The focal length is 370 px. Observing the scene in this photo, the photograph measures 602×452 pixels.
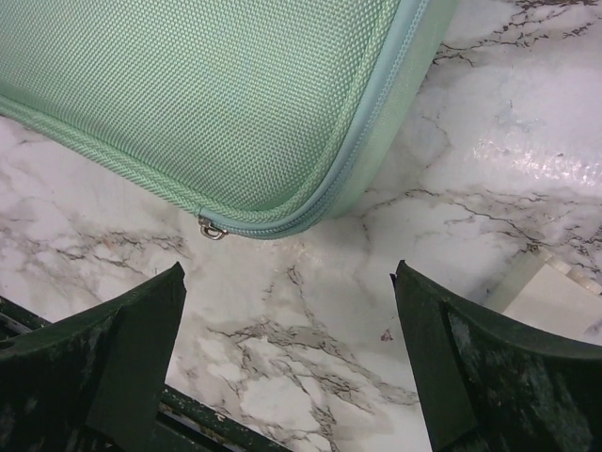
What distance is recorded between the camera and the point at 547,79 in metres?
0.185

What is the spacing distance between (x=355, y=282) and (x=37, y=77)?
0.193 m

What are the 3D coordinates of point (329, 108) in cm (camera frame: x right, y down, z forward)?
(0.9, -4.2, 12.9)

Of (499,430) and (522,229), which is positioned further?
(522,229)

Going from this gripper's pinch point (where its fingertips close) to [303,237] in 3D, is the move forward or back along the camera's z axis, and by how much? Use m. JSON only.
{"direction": "forward", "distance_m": 0.087}

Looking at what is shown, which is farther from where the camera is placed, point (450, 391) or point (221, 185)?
point (221, 185)

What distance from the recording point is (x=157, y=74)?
0.145 meters

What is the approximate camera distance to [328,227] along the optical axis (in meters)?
0.230

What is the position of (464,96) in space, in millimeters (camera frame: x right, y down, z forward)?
(87, -71, 198)

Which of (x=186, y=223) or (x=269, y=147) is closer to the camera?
(x=269, y=147)

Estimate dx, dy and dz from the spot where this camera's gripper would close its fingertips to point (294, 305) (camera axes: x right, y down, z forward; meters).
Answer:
(0.000, 0.031, 0.095)

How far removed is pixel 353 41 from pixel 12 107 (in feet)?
0.540

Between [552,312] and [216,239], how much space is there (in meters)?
0.197

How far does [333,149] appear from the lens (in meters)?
0.130

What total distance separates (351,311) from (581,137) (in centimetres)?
15.5

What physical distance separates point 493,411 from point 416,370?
0.052 m

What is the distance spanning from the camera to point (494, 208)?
0.200 meters

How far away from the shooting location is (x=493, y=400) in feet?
0.241

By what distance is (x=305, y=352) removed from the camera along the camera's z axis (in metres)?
0.246

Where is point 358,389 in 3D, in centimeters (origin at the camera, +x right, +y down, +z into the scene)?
(3.6, 10.4, 23.8)

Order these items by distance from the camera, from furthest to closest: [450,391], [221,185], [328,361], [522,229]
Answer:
[328,361], [522,229], [221,185], [450,391]

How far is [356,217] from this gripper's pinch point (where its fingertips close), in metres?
0.088

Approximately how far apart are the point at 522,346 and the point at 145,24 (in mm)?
163

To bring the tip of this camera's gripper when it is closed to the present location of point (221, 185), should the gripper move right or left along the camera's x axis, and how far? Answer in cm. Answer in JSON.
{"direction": "left", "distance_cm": 2.7}

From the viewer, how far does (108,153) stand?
16.1 cm

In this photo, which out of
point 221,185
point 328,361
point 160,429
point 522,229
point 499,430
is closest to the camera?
point 499,430

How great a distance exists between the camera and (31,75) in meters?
0.163
